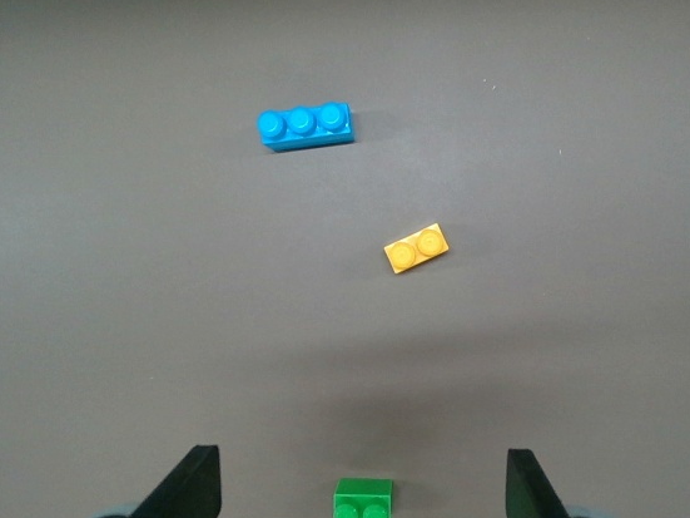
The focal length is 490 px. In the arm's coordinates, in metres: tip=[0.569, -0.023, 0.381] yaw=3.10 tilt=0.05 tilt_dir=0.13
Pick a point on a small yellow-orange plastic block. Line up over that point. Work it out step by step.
Small yellow-orange plastic block: pixel (425, 243)
Spot straight below the gripper: (404, 295)
Gap right in the picture ≈ 0.025 m
Gap up in the picture ≈ 0.059 m
Picture right, in the arm's axes = (cos(yaw), sin(yaw)) = (cos(3.10), sin(3.10)) = (-0.999, 0.042)
Picture up, in the arm's axes = (-sin(yaw), cos(yaw)) = (-0.042, -0.999)
Move = gap right · picture right + gap up · picture up = 0.025 · (-0.999, 0.042) + 0.059 · (-0.042, -0.999) = (-0.027, -0.058) m
Goal = tip + move = (0.569, -0.023) + (-0.027, -0.058) = (0.542, -0.081) m
Distance to move = √((-0.027)² + (-0.058)²) = 0.064 m
Lined up before the move (within 0.02 m)? 0.064 ≥ 0.02, so no
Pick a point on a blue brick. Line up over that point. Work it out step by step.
Blue brick: pixel (302, 127)
Spot straight below the gripper: (404, 295)
Gap right in the picture ≈ -0.099 m
Gap up in the picture ≈ 0.180 m
Picture right, in the arm's axes = (cos(yaw), sin(yaw)) = (cos(3.10), sin(3.10)) = (-0.999, 0.042)
Picture up, in the arm's axes = (-sin(yaw), cos(yaw)) = (-0.042, -0.999)
Move = gap right · picture right + gap up · picture up = -0.099 · (-0.999, 0.042) + 0.180 · (-0.042, -0.999) = (0.091, -0.184) m
Goal = tip + move = (0.569, -0.023) + (0.091, -0.184) = (0.660, -0.207) m
Distance to move = √(0.091² + (-0.184)²) = 0.205 m
Lined up before the move (within 0.02 m)? 0.205 ≥ 0.02, so no
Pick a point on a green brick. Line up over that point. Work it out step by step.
Green brick: pixel (363, 499)
Spot straight below the gripper: (404, 295)
Gap right in the picture ≈ -0.046 m
Gap up in the picture ≈ -0.217 m
Picture right, in the arm's axes = (cos(yaw), sin(yaw)) = (cos(3.10), sin(3.10)) = (-0.999, 0.042)
Picture up, in the arm's axes = (-sin(yaw), cos(yaw)) = (-0.042, -0.999)
Move = gap right · picture right + gap up · picture up = -0.046 · (-0.999, 0.042) + (-0.217) · (-0.042, -0.999) = (0.055, 0.215) m
Goal = tip + move = (0.569, -0.023) + (0.055, 0.215) = (0.624, 0.192) m
Distance to move = √(0.055² + 0.215²) = 0.222 m
Lined up before the move (within 0.02 m)? 0.222 ≥ 0.02, so no
